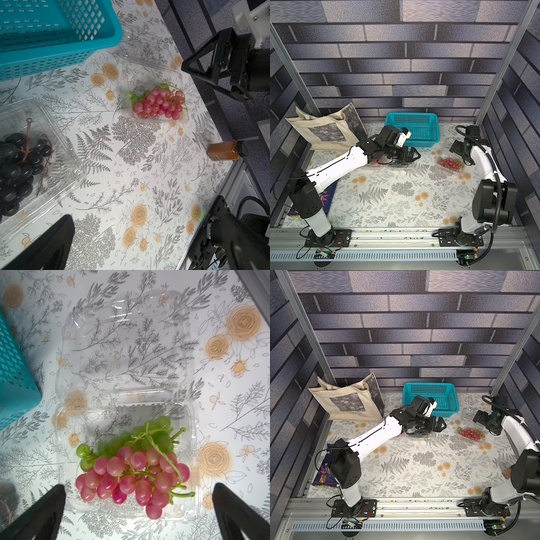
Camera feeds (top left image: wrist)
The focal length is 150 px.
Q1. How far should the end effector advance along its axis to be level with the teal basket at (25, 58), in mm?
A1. 127 millimetres

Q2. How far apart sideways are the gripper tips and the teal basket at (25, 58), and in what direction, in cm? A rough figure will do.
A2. 14 centimetres left

